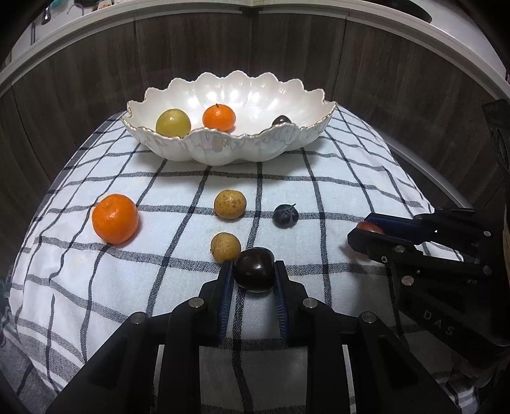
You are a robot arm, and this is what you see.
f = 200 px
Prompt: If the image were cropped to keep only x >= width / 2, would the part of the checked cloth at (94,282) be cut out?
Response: Yes.

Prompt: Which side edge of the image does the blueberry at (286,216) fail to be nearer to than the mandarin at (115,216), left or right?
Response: Left.

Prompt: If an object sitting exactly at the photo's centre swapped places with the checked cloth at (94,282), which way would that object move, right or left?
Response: Left.

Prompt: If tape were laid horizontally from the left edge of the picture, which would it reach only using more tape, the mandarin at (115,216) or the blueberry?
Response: The blueberry.

